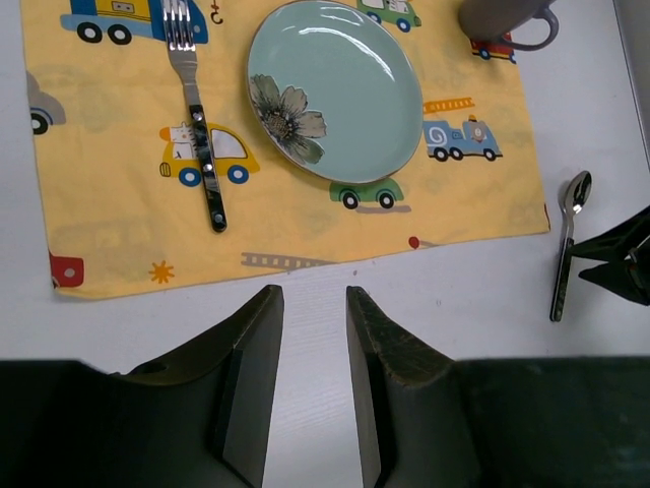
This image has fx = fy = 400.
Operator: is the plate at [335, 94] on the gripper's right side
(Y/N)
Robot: Y
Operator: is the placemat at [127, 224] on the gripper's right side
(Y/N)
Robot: N
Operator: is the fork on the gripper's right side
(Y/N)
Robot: N
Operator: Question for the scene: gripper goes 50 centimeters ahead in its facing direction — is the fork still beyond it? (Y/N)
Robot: N
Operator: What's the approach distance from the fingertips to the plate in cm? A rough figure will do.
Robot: 31
